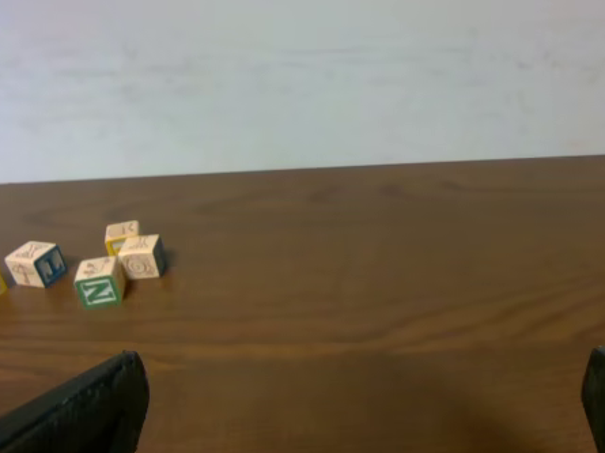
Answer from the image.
Operator: The green-marked cube at (98, 282), relative to the gripper: left side or right side?
Robot: left
Operator: Along the approach direction, how far must the gripper still advance to reach the green-marked cube at (98, 282)?
Robot: approximately 0.236 metres
